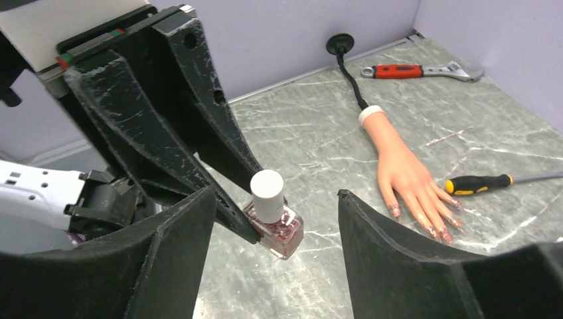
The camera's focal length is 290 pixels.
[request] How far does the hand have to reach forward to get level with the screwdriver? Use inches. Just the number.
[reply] 6.9
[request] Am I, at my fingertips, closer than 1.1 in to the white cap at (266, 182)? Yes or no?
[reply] yes
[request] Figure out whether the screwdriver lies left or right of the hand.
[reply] right
